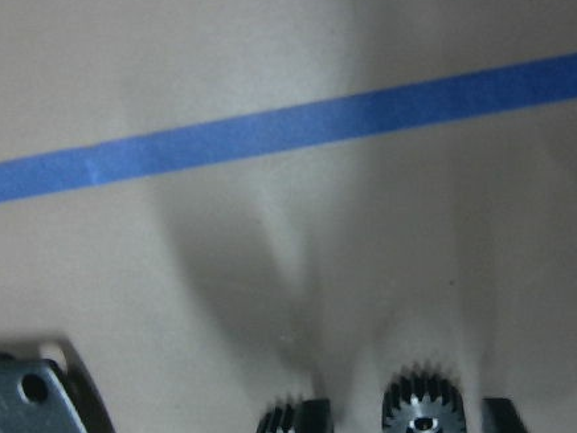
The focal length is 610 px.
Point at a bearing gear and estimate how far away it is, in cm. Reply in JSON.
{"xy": [424, 421], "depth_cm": 16.1}
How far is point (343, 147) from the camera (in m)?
0.144
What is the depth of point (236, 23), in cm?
13.7
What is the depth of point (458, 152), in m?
0.143
